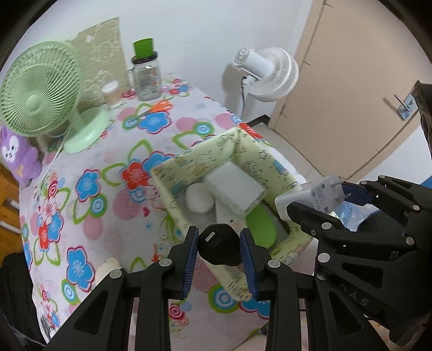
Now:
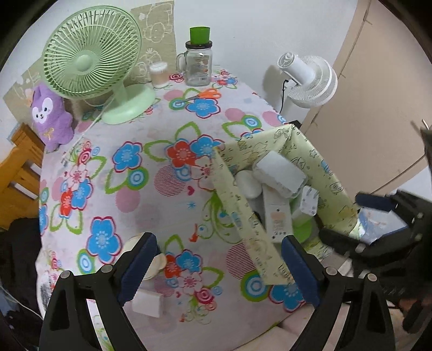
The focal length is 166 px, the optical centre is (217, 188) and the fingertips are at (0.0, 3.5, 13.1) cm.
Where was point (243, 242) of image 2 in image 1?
[201, 258]
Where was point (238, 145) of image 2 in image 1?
[176, 163]
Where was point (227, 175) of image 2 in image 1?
[166, 197]
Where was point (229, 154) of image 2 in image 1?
[170, 173]
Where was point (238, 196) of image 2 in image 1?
[176, 218]
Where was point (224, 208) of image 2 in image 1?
[177, 226]
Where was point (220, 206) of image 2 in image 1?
[175, 224]
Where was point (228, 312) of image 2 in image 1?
[202, 325]
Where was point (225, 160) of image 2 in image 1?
[167, 179]
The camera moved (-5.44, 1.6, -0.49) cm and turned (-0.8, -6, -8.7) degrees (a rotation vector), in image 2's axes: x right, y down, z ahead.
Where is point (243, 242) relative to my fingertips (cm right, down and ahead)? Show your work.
Same point in image 1: (201, 258)
Lens distortion: small
With the camera's turn undone = (201, 258) rotated by (0.8, 6, 8.7) degrees = (208, 253)
Disparity in x = 208 - 243 = -35 px
Pixels from centre = 208 - 217 = -9 px
Depth = (focal length · move right - pixels from centre · move ahead) / disparity = (166 · (-5.44) - (-9) · (-0.49)) / (-35) = (-903.04 - 4.41) / (-35) = -907.45 / (-35) = 25.9 cm
Right of the camera ≈ 4.1 cm
Down from the camera ≈ 8.8 cm
From the fingertips = (right, down, depth) - fingertips = (4.1, 8.8, 25.9) - (0.0, 3.5, 13.1) = (4.1, 5.3, 12.8) cm
Between the fingers? no
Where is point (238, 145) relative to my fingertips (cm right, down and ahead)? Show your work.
Same point in image 1: (176, 163)
Lens distortion: small
With the camera's turn undone = (176, 163) rotated by (0.8, 6, 8.7) degrees = (198, 157)
Disparity in x = 198 - 238 = -40 px
Pixels from centre = 198 - 217 = -19 px
Depth = (focal length · move right - pixels from centre · move ahead) / disparity = (166 · (-5.44) - (-19) · (-0.49)) / (-40) = (-903.04 - 9.31) / (-40) = -912.35 / (-40) = 22.8 cm
Right of the camera = (x - centre x) · depth / focal length = (238 - 217) · 22.8 / 166 = 2.9 cm
Down from the camera = (y - centre y) · depth / focal length = (145 - 188) · 22.8 / 166 = -5.9 cm
From the fingertips = (right, down, depth) - fingertips = (2.9, -5.9, 22.8) - (0.0, 3.5, 13.1) = (2.9, -9.4, 9.7) cm
Between the fingers? no
